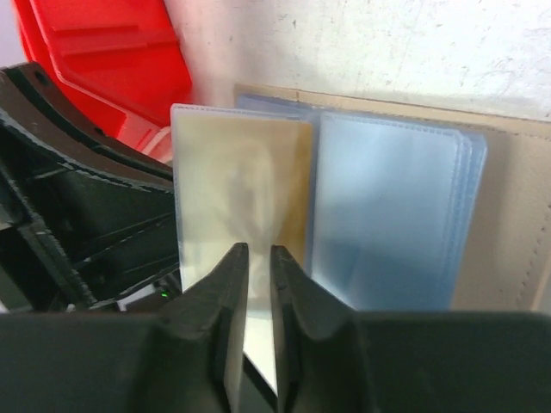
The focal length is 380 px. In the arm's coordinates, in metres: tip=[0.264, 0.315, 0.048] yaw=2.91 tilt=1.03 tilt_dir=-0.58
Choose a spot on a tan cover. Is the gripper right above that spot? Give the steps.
Tan cover: at (541, 151)
Spot straight below the gripper: (263, 249)
Error right in the image ~ 0.067 m
Error up in the image ~ 0.061 m
Image right, in the arm's axes = (cos(yaw), sin(yaw)) = (cos(2.91), sin(2.91)) = (-0.973, 0.230)
Image up, in the arm's axes = (-sin(yaw), cos(yaw)) = (-0.230, -0.973)
Move = error right * image right + error up * image up = 0.067 * (-0.973, 0.230) + 0.061 * (-0.230, -0.973) = (-0.079, -0.044) m
Goal = tip + move = (0.264, 0.315) + (-0.079, -0.044) = (0.185, 0.271) m
Length of the move = sqrt((-0.079)**2 + (-0.044)**2) = 0.090 m
Lined up (within 0.02 m)? 0.090 >= 0.02, so no
